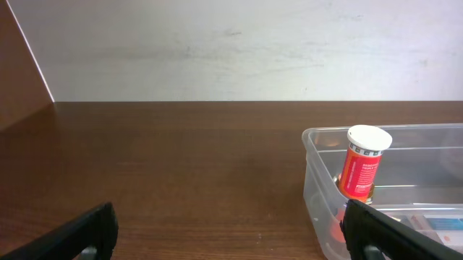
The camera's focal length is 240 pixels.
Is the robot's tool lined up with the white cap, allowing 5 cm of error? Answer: no
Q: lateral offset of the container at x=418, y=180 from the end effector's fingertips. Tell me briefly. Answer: Roughly 27 cm to the right for the container at x=418, y=180.
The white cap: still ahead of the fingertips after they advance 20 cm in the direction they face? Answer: no
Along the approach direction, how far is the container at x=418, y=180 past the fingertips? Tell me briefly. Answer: 20 cm more.
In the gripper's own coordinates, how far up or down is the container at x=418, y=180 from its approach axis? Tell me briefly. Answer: Move the gripper 14 cm down.
